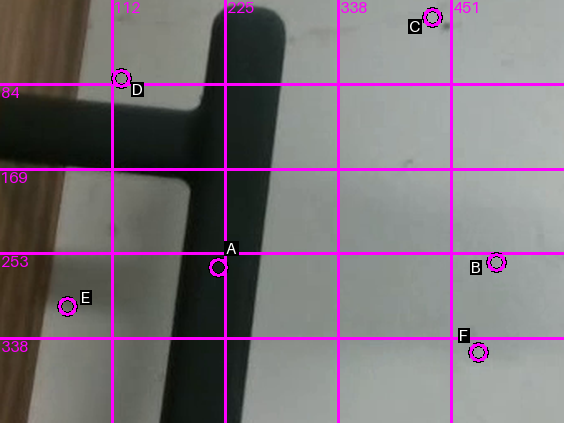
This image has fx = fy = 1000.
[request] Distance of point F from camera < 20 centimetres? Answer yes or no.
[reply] no
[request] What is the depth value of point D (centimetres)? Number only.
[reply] 27.8
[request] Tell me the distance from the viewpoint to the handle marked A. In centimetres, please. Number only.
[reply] 18.9
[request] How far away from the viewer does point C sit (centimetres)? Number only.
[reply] 27.8
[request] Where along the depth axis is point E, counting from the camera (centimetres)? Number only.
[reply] 26.4
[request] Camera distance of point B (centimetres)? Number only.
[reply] 26.3
